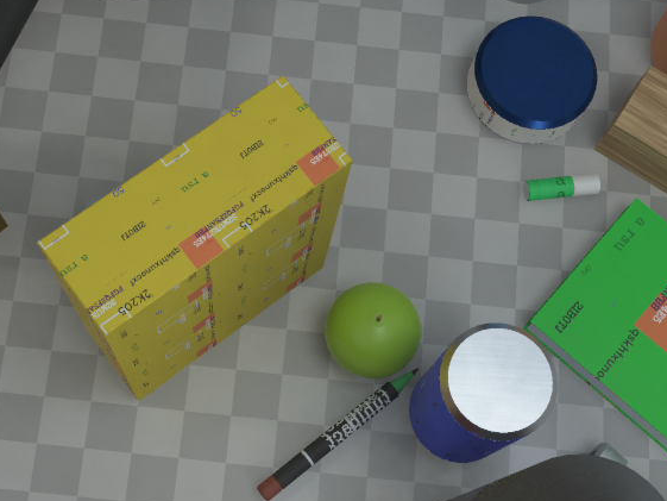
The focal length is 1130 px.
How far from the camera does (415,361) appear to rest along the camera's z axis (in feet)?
2.468

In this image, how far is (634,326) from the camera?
750 mm

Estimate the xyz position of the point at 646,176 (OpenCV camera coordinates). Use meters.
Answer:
(0.217, -0.051, 0.798)

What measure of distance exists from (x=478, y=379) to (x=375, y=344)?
0.090 meters

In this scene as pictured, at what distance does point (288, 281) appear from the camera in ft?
2.379

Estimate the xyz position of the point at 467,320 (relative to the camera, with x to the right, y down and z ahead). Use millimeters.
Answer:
(90, 47, 763)

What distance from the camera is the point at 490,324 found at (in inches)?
25.20

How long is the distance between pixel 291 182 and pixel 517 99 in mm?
262

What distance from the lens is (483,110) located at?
787 millimetres

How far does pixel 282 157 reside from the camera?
0.571 m

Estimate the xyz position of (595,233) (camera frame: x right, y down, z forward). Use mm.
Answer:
(180, -11, 789)

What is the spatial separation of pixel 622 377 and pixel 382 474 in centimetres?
16.7

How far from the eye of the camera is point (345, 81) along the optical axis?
2.644 feet

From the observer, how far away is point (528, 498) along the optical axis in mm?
487

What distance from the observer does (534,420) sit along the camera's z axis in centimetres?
62.4
